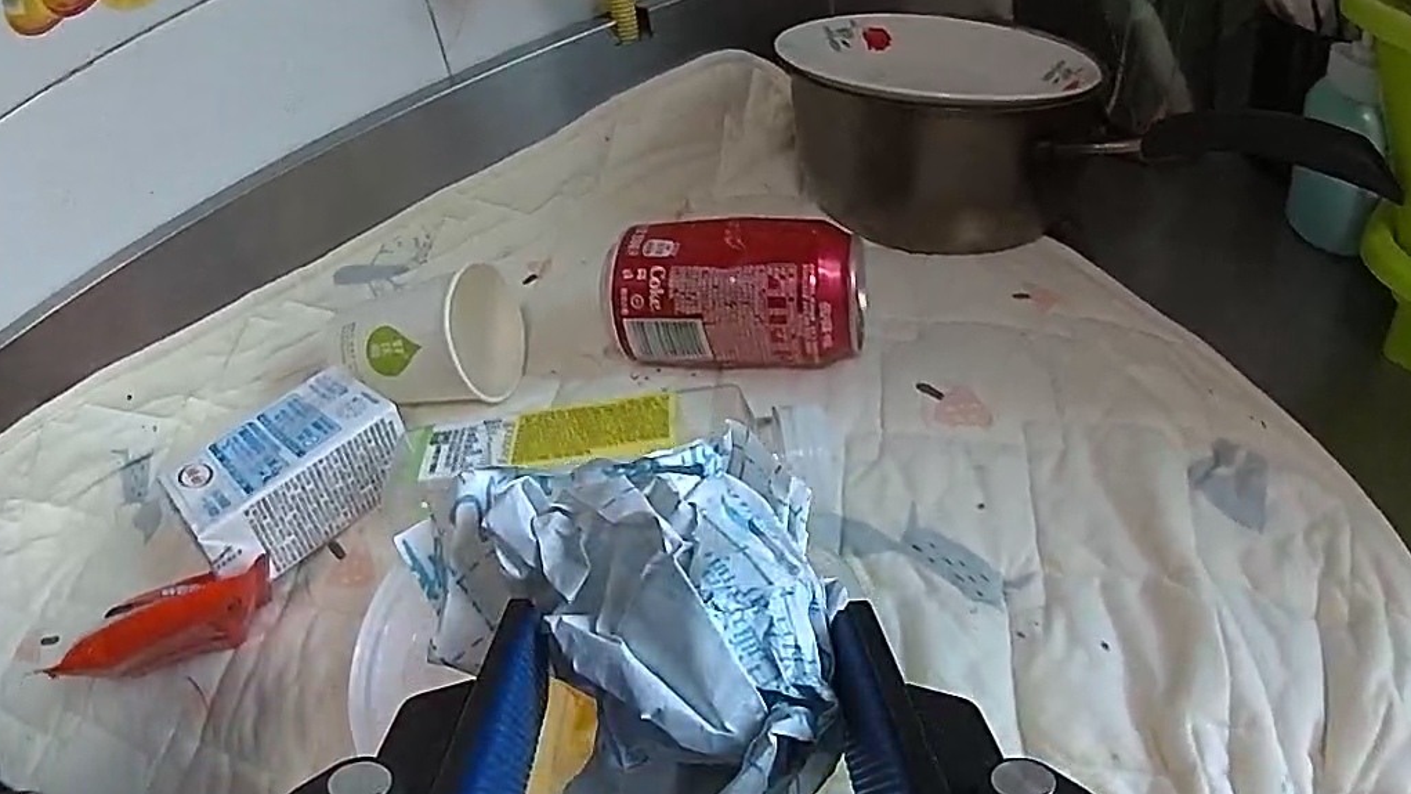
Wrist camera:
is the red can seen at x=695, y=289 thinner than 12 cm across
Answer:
yes
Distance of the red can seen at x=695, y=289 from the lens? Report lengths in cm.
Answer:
~36.2 cm
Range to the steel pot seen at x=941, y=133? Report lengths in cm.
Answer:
~39.2 cm
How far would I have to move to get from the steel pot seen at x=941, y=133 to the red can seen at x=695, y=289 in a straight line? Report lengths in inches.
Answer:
~6.0 in
